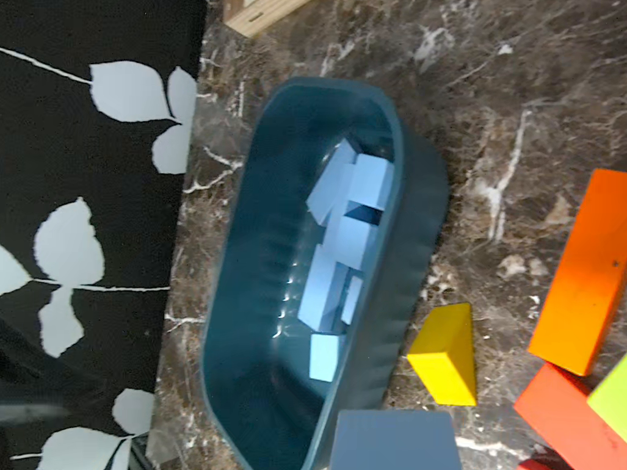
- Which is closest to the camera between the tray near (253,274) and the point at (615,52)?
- The point at (615,52).
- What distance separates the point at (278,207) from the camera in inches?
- About 14.0 inches.
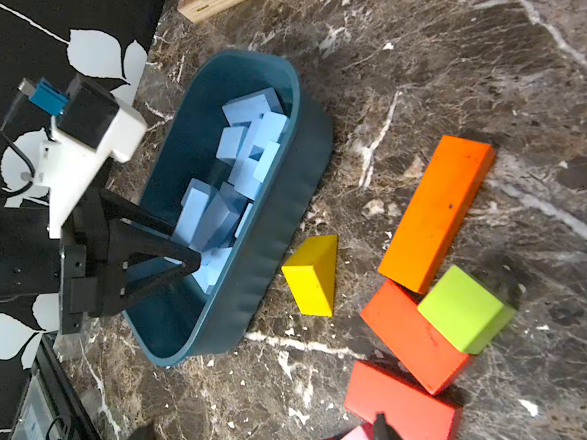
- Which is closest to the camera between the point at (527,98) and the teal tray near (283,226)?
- The point at (527,98).
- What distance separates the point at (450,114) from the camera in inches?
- About 10.2 inches.
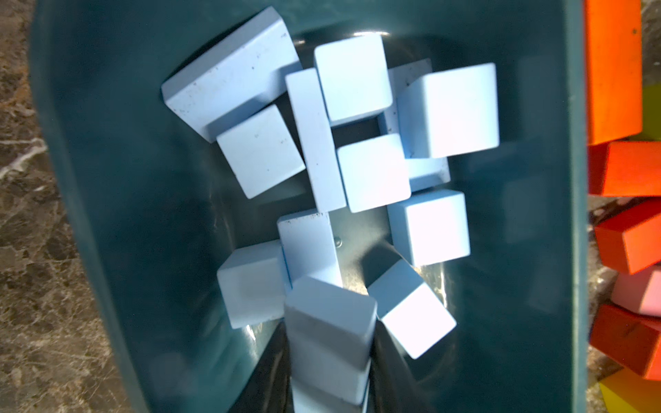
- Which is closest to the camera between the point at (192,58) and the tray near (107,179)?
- The tray near (107,179).
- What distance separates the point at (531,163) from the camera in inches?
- About 3.5 inches.
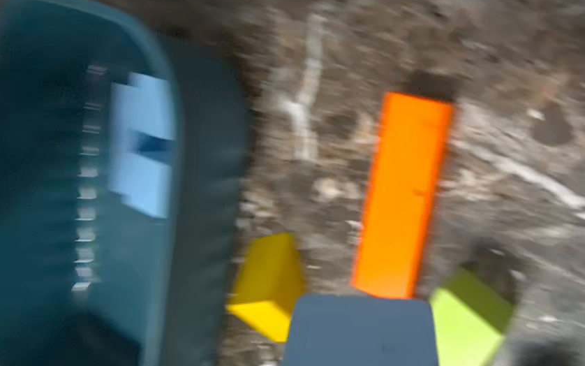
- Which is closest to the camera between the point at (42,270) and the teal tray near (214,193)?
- The teal tray near (214,193).
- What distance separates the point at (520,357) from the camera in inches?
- About 7.7 inches.
